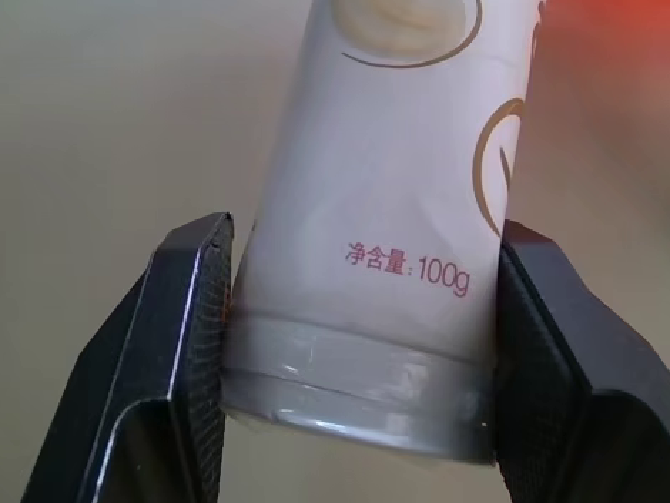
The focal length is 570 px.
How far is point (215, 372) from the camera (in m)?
0.077
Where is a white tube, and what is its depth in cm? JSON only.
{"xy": [361, 328], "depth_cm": 7.3}
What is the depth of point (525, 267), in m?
0.075
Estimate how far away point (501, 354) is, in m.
0.075
